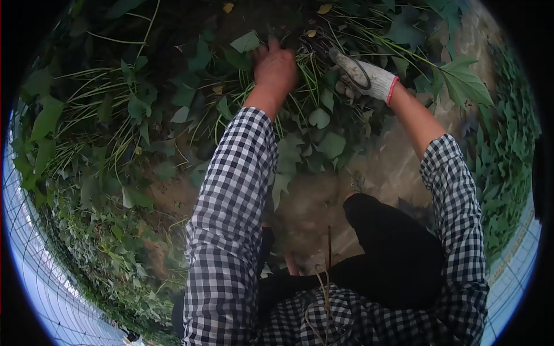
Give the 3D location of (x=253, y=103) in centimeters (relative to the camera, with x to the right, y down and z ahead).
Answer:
(-3.4, -11.9, 25.7)

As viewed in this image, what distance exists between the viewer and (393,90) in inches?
8.89

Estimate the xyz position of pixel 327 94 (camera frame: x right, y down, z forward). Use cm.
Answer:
(11.3, -18.6, 34.3)

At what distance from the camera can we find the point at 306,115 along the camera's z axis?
389 millimetres

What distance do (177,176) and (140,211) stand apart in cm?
25.9

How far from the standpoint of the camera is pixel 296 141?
39.1cm

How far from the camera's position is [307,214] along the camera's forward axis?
24.19 inches

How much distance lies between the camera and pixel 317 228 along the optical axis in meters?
0.641

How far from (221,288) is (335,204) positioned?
51.8cm

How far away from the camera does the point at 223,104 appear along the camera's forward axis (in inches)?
11.24

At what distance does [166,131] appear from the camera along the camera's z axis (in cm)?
40.8

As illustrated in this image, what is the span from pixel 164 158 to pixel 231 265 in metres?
0.404

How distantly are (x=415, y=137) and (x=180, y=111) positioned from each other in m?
0.436

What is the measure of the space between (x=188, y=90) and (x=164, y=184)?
32.6 cm

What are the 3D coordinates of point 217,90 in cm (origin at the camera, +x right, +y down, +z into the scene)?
(-12.5, -19.4, 33.4)

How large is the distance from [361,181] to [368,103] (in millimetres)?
240

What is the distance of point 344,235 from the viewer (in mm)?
663

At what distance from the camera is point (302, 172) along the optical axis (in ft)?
1.863
